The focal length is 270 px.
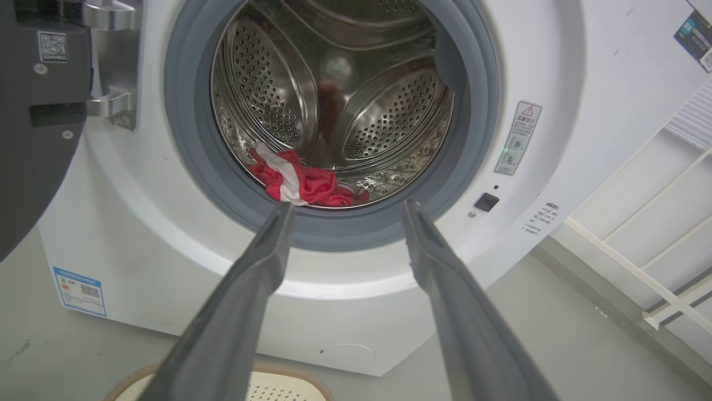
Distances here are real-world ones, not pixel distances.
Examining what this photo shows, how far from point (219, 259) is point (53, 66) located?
273 mm

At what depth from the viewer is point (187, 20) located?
23.2cm

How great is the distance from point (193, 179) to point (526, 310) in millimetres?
1224

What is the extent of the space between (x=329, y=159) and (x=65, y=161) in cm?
55.1

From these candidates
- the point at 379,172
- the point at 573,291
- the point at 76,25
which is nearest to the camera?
the point at 76,25

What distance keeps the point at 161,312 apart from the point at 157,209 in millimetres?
210

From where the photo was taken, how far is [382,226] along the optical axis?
374 mm

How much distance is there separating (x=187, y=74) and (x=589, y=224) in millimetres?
2008

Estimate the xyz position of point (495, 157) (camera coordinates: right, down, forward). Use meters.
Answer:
(0.162, -0.041, 0.310)

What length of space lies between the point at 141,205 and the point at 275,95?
0.415 meters

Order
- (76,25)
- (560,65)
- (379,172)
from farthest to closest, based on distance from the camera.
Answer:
(379,172) > (560,65) > (76,25)

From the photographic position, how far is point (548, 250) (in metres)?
1.440

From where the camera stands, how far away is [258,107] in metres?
0.667

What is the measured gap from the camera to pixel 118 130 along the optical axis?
284 millimetres

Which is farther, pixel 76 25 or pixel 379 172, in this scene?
pixel 379 172

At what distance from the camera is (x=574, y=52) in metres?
0.237

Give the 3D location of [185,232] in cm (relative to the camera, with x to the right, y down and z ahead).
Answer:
(-22.3, 5.2, 36.1)

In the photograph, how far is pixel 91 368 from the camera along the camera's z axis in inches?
16.37

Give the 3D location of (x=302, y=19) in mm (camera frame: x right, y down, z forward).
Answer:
(-104, -357, 555)

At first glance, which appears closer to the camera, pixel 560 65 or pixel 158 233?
pixel 560 65

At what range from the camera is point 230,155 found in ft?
1.275

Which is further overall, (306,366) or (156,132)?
(306,366)

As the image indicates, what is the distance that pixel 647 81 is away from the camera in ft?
0.803
